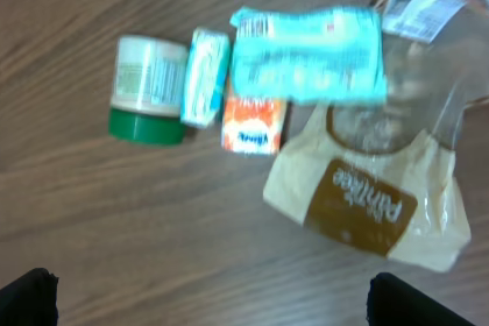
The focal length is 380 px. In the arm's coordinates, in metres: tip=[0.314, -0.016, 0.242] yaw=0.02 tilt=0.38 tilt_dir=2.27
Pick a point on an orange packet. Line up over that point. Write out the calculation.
Orange packet: at (254, 114)
Going straight down, the gripper lands at: (288, 158)
Error right in the image ≈ -0.030 m
Error up in the image ≈ 0.036 m
Image right, in the arm's axes = (cos(yaw), sin(yaw)) = (cos(0.02), sin(0.02)) = (1.000, 0.020)
Image up, in the arm's axes = (-sin(yaw), cos(yaw)) = (-0.020, 1.000)
Move = error right × image right + error up × image up = -0.030 × (1.000, 0.020) + 0.036 × (-0.020, 1.000) = (-0.031, 0.035) m
New position = tip + move = (0.314, -0.016) + (-0.031, 0.035) = (0.283, 0.019) m
Length of the move = √((-0.031)² + 0.035²) = 0.047 m
Lined up before the move (within 0.02 m)? 0.047 ≥ 0.02, so no
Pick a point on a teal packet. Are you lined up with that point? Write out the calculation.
Teal packet: at (306, 55)
Going straight down, the gripper lands at: (288, 158)
Error right in the image ≈ 0.012 m
Error up in the image ≈ 0.081 m
Image right, in the arm's axes = (cos(yaw), sin(yaw)) = (cos(0.02), sin(0.02)) = (1.000, 0.020)
Image up, in the arm's axes = (-sin(yaw), cos(yaw)) = (-0.020, 1.000)
Move = error right × image right + error up × image up = 0.012 × (1.000, 0.020) + 0.081 × (-0.020, 1.000) = (0.010, 0.081) m
New position = tip + move = (0.314, -0.016) + (0.010, 0.081) = (0.324, 0.065) m
Length of the move = √(0.010² + 0.081²) = 0.082 m
Lined up (within 0.02 m)? 0.082 ≥ 0.02, so no
